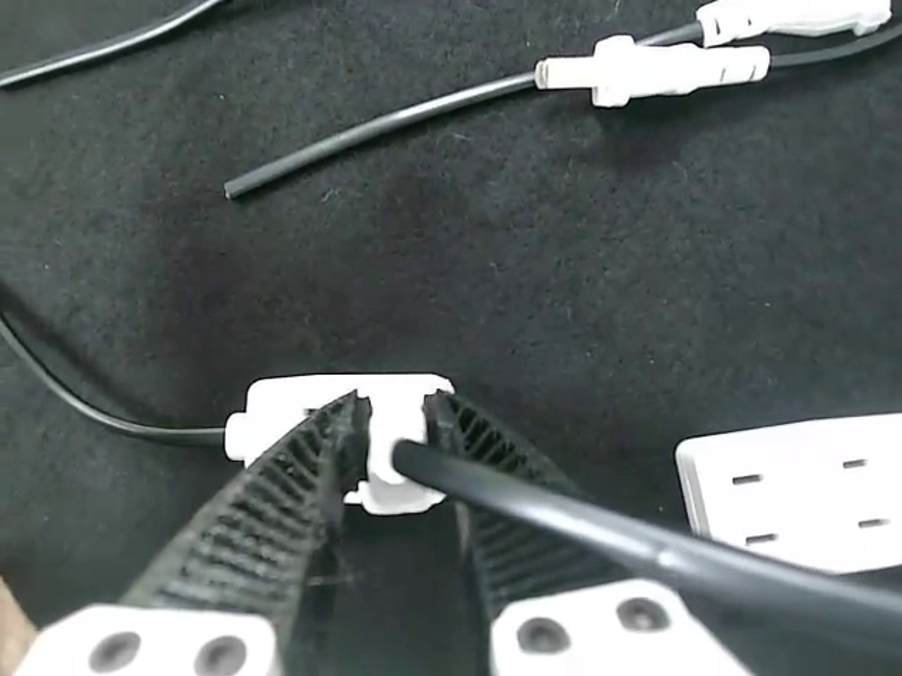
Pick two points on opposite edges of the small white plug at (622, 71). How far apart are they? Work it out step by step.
True size ≈ 5.3 cm
Endpoints: (536, 71), (767, 71)
Size in pixels = 767 - 536 = 231 px
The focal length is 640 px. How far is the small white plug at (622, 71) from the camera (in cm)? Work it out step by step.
Depth = focal length * true size / size in pixels = 640 * 5.3 / 231 = 14.7 cm
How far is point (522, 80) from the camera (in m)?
0.165
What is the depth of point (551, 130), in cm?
16.4
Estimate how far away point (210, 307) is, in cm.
17.6
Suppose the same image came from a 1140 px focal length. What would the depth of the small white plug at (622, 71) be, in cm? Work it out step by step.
Depth = focal length * true size / size in pixels = 1140 * 5.3 / 231 = 26.2 cm
